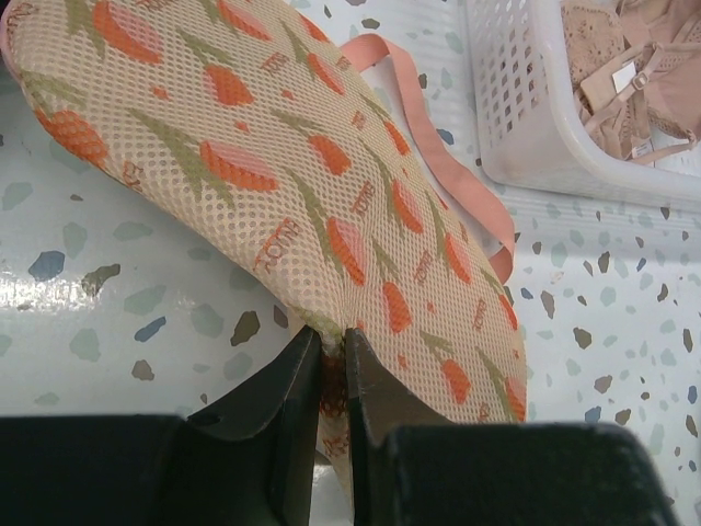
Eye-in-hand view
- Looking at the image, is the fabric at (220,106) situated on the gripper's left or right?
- Left.
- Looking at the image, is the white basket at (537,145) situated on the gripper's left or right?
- Right.
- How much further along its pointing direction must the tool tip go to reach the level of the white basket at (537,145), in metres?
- 0.124 m.
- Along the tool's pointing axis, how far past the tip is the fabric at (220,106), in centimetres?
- 7.1 cm.
